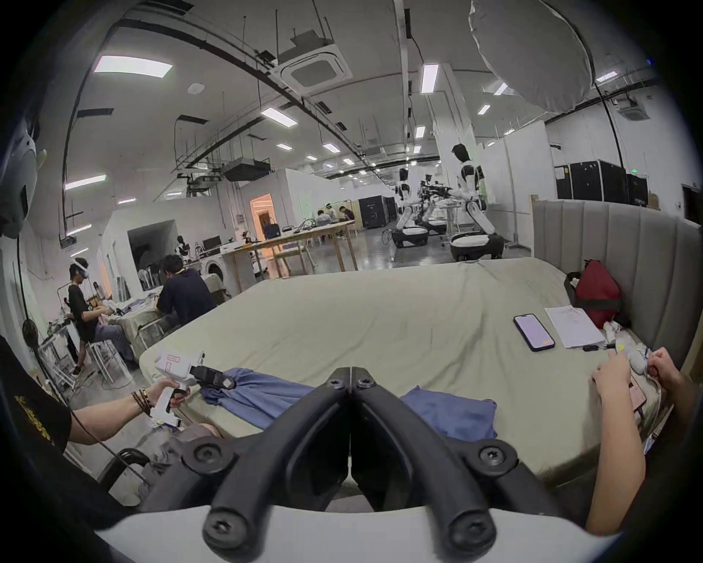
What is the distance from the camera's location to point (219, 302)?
2.098m

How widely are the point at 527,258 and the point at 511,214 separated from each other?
2477mm

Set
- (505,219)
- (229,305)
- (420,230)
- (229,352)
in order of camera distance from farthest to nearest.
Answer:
(420,230) → (505,219) → (229,305) → (229,352)

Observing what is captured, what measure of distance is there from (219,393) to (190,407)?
0.124 meters

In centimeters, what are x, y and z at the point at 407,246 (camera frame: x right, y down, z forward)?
(112.7, -70.0, 403.2)

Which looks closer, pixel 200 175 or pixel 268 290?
pixel 268 290

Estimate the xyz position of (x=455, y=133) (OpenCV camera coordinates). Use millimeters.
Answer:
(2917, -4137, 4372)

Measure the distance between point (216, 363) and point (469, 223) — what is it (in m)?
5.800

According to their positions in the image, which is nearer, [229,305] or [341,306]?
[341,306]

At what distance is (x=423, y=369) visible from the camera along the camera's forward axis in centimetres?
43.8

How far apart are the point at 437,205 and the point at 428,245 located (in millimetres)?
1317

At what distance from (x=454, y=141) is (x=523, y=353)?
6.288m

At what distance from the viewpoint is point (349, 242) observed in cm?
276.6

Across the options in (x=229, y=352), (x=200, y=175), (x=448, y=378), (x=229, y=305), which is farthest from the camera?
(x=200, y=175)

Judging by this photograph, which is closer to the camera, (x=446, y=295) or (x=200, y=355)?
(x=200, y=355)

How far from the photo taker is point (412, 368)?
1.480 feet

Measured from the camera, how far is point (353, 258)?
9.327ft

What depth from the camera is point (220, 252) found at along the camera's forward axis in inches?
98.81

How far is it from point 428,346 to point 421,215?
4869 millimetres

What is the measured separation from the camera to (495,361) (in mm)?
390

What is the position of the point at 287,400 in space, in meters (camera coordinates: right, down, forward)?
(-0.144, 0.267, 0.404)

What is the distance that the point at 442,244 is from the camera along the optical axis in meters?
3.565

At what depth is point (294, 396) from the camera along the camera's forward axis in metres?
0.417
